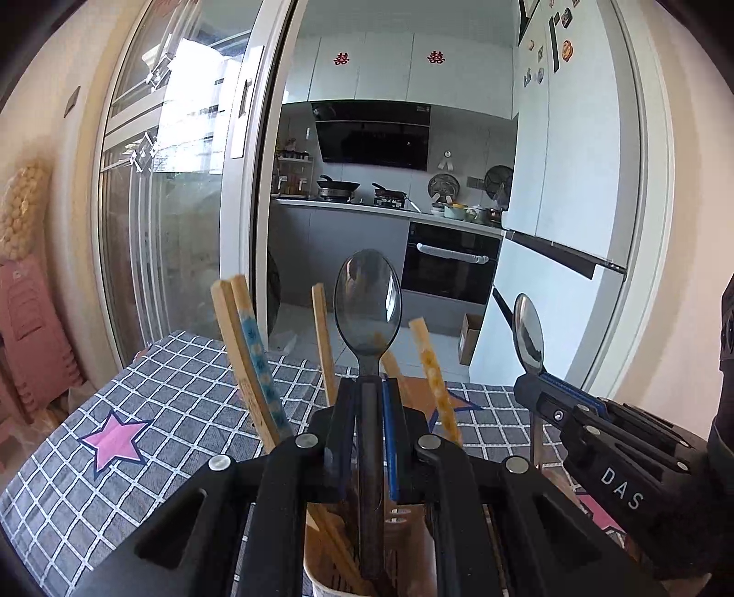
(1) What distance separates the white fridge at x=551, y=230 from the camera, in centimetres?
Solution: 64.3 centimetres.
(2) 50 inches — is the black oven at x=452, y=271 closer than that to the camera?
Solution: No.
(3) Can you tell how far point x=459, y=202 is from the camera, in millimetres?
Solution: 2043 millimetres.
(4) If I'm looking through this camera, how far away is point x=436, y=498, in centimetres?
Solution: 6.1 centimetres.
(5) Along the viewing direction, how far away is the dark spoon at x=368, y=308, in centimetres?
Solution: 13.0 centimetres.
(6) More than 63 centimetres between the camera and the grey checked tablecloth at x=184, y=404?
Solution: No.
